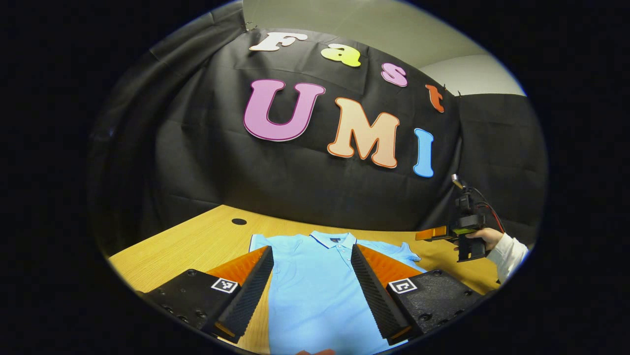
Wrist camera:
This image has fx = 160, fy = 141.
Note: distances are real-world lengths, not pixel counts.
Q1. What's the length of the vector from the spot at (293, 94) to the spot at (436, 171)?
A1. Straight line: 83.9 centimeters.

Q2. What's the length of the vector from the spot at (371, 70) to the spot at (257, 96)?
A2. Straight line: 59.3 centimeters.

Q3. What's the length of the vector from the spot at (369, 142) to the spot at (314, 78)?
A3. Straight line: 41.4 centimeters.

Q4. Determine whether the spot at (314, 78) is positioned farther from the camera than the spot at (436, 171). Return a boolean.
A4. false

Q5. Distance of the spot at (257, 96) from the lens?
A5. Close to 54.3 centimeters.

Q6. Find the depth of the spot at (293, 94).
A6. Approximately 56.6 centimeters.

